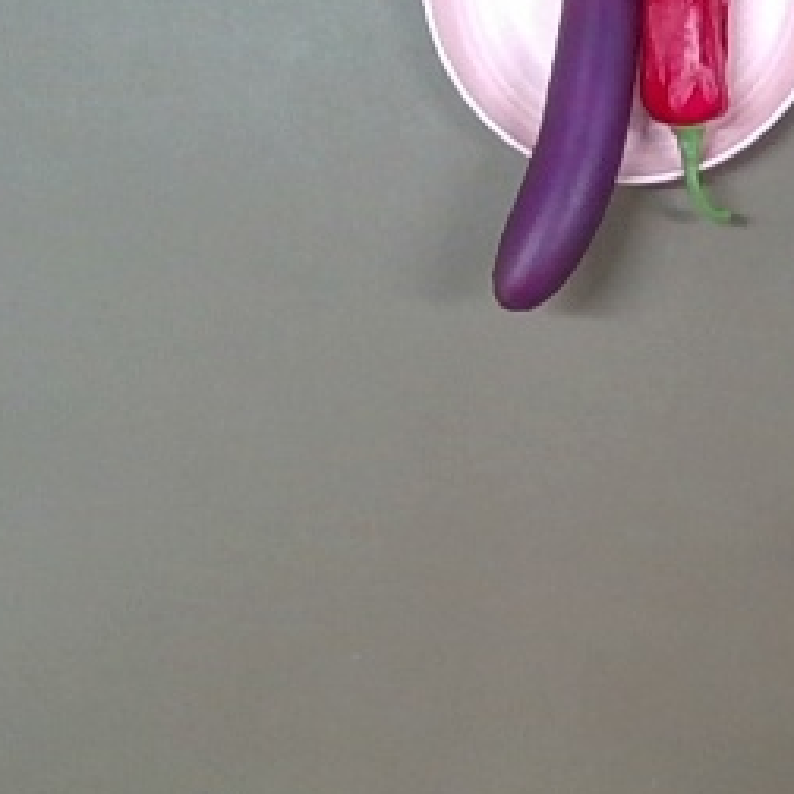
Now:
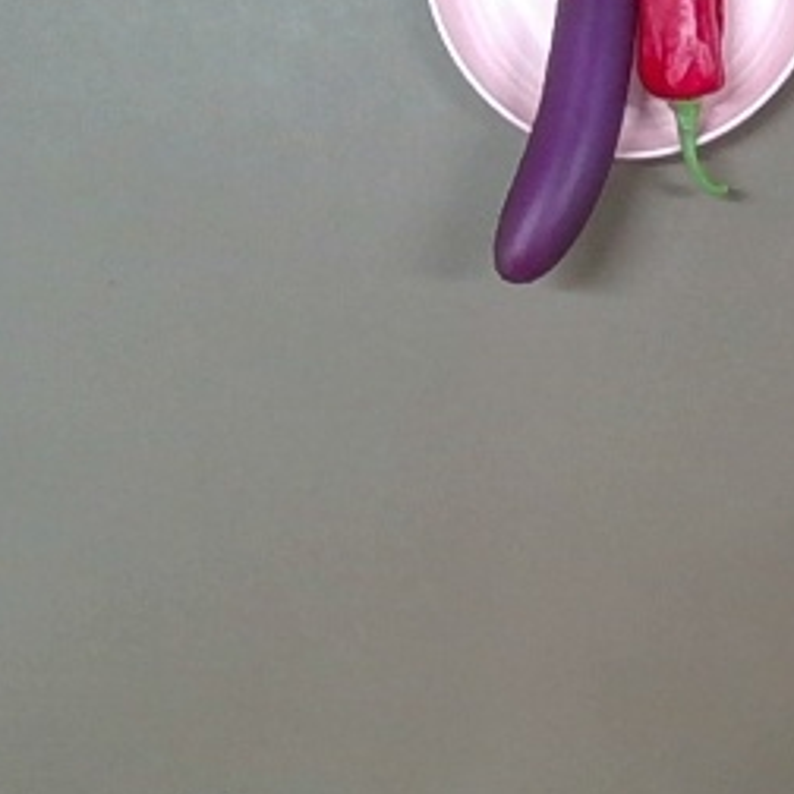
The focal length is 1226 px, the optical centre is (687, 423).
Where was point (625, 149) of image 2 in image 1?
[626, 174]
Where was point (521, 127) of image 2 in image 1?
[522, 152]
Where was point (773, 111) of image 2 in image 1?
[777, 137]
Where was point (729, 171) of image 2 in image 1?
[732, 196]
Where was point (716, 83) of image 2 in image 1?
[720, 108]
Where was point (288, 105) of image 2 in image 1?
[284, 126]
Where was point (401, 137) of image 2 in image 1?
[399, 159]
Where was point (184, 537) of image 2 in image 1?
[177, 560]
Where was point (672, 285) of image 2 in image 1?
[673, 310]
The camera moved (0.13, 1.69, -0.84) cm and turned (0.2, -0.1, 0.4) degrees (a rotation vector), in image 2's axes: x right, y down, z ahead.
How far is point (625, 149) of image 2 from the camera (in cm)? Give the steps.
In image 1: (626, 174)
Lens distortion: small
Corrected for the turn = (626, 174) rotated by (-0.2, 0.1, -0.4) degrees = (626, 179)
Parallax in y = 179 - 149 = 30 px
Pixels from centre = 179 - 423 = -244 px
Depth = (focal length * move down - pixels from centre * move ahead) / parallax = (1226 * 1.69 - (-244) * (-0.84)) / 30 = (2071.94 - 204.96) / 30 = 1866.98 / 30 = 62.2 cm
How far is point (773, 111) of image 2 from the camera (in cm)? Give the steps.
In image 1: (777, 137)
Lens distortion: small
Corrected for the turn = (777, 137) rotated by (-0.2, 0.1, -0.4) degrees = (777, 141)
Parallax in y = 141 - 111 = 30 px
Pixels from centre = 141 - 423 = -282 px
Depth = (focal length * move down - pixels from centre * move ahead) / parallax = (1226 * 1.69 - (-282) * (-0.84)) / 30 = (2071.94 - 236.88) / 30 = 1835.06 / 30 = 61.2 cm
